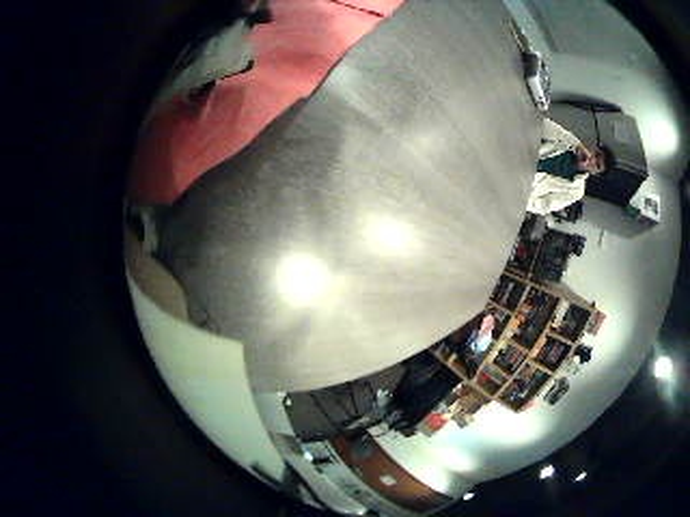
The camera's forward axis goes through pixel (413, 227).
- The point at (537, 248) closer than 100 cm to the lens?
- no
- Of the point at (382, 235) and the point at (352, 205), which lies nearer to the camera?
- the point at (352, 205)
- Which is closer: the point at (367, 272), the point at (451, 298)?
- the point at (367, 272)
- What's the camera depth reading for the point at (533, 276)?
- 153.9 cm
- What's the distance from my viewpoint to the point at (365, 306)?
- 15.0 cm
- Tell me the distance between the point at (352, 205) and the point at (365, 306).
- 10.3 cm
